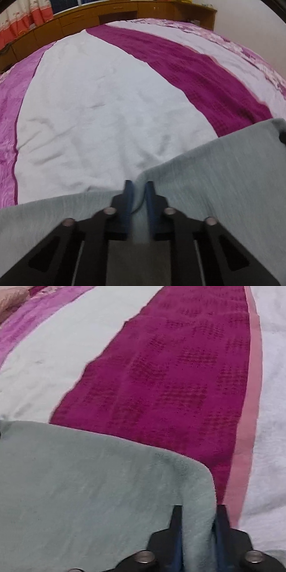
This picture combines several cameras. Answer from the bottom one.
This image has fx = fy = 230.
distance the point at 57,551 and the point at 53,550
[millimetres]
Estimated: 4 mm.
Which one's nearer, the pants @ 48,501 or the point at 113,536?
Closer: the point at 113,536
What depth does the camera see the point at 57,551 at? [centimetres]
About 11.9 cm.
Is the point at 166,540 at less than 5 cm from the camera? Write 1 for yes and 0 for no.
0
